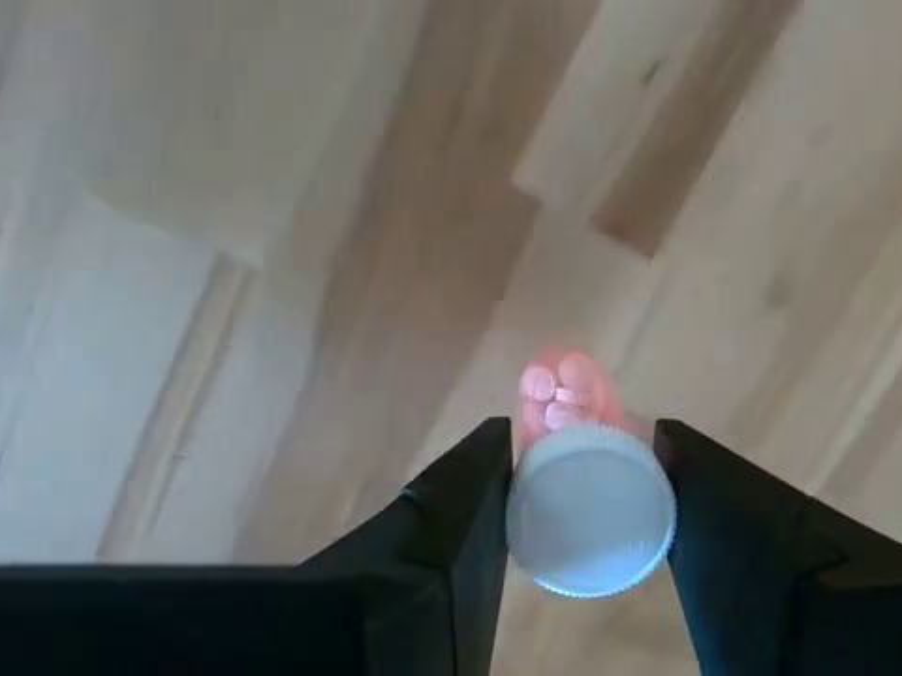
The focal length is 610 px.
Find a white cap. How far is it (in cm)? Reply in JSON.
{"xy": [590, 519], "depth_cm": 9.1}
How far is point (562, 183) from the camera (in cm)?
15.6
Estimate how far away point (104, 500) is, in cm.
16.3
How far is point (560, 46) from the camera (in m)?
0.147
